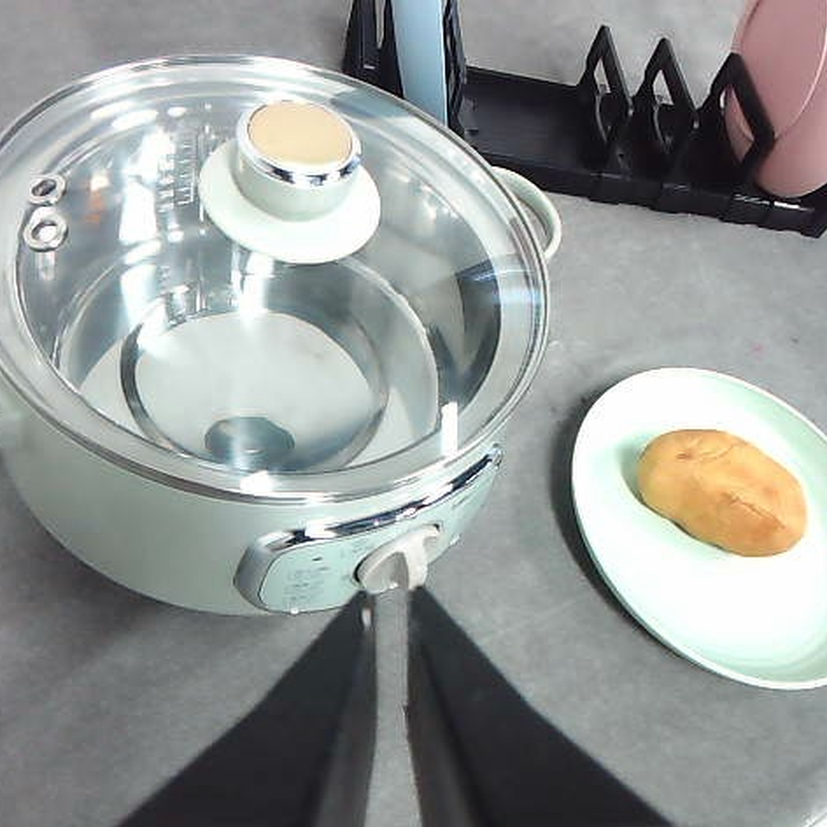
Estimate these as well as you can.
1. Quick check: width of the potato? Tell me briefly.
0.062 meters
